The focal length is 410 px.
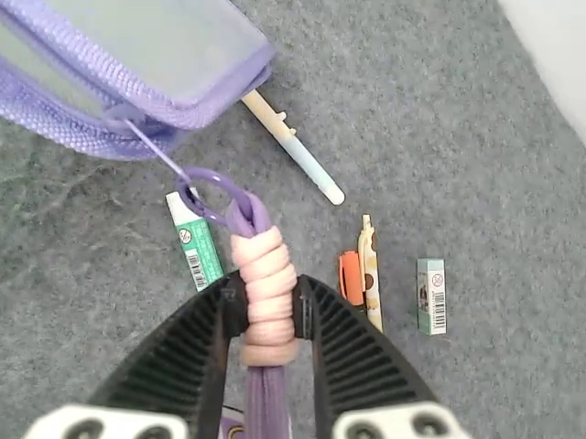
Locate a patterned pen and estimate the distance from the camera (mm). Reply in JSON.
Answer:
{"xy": [366, 274], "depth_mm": 315}

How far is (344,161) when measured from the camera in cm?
32.1

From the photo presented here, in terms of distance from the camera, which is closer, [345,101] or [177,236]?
[177,236]

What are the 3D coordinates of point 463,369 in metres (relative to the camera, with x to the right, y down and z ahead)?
(0.138, 0.128, 0.355)

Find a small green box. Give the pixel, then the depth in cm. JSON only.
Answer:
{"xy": [432, 294], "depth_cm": 32.8}

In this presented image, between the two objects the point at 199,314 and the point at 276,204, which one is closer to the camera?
the point at 199,314

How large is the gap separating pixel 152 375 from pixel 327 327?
4.3 cm

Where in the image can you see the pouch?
(138,54)

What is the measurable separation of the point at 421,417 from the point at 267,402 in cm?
5.6

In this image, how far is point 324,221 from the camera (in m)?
0.314

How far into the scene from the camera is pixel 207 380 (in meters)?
0.087

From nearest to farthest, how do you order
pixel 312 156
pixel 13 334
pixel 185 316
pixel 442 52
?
1. pixel 185 316
2. pixel 13 334
3. pixel 312 156
4. pixel 442 52

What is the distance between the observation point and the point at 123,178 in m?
0.266

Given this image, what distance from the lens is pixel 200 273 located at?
0.868 feet

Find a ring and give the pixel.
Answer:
(212, 188)

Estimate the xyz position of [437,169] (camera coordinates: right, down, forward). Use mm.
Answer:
(115, -43, 351)

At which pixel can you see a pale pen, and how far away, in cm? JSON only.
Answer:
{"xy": [294, 150], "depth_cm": 29.5}

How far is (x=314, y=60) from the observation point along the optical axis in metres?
0.314

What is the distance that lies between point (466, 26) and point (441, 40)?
31mm

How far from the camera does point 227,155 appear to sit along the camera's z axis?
0.289 m

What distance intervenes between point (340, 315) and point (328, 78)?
0.814ft

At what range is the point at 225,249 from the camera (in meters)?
0.287

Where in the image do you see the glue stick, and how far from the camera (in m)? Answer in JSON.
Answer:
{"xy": [193, 242], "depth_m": 0.262}
